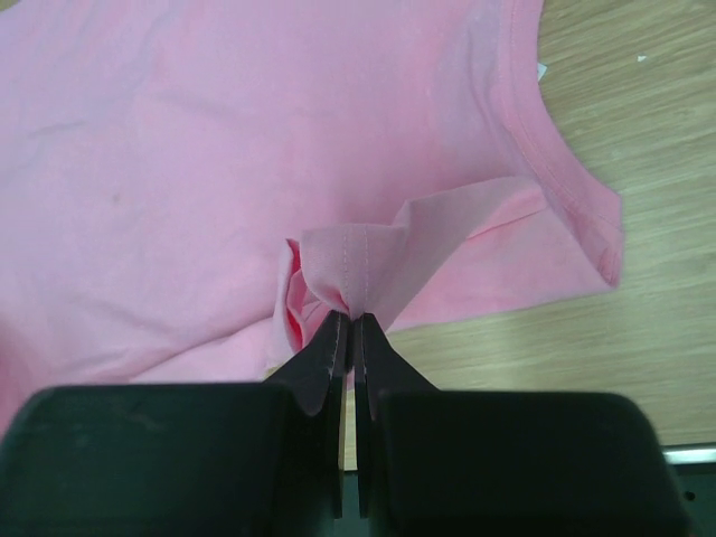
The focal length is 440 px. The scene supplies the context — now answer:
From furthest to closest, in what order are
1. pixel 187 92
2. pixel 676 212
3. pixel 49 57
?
pixel 49 57 > pixel 187 92 > pixel 676 212

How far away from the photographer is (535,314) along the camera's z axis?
295 millimetres

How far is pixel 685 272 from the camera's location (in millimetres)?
261

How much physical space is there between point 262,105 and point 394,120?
10.6 cm

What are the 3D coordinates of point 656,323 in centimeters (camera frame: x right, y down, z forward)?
(18.5, 3.5, 27.1)

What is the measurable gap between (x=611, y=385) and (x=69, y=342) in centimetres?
49.1

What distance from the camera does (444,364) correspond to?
1.053ft

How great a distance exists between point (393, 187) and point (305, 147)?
2.92 inches

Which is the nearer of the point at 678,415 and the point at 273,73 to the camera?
the point at 678,415

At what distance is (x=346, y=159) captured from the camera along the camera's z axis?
1.050 ft

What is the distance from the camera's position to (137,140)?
0.38m

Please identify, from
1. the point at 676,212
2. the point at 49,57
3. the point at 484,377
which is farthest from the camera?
the point at 49,57

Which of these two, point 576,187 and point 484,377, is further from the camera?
point 484,377

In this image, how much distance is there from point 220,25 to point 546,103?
248mm

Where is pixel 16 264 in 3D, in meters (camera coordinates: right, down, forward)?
(-0.359, -0.004, 0.453)

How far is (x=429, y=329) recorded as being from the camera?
32.1 cm

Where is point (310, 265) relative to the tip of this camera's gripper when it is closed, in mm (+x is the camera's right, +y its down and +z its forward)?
(-14, -19, 3)

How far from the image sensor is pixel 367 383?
0.09 m

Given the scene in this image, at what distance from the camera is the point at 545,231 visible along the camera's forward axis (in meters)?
0.28

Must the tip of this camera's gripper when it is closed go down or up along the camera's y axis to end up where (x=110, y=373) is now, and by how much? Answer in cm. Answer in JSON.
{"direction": "down", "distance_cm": 8.7}

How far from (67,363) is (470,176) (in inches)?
17.37

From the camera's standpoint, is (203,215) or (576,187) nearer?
(576,187)

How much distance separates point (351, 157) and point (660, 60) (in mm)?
195

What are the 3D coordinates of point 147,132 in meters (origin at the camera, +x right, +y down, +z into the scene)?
(-0.182, -0.116, 0.373)

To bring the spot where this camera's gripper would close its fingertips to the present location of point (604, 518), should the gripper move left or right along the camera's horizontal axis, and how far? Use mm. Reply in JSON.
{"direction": "right", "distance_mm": 19}

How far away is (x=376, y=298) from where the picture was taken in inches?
5.90

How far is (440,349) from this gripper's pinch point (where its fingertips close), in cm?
18.6
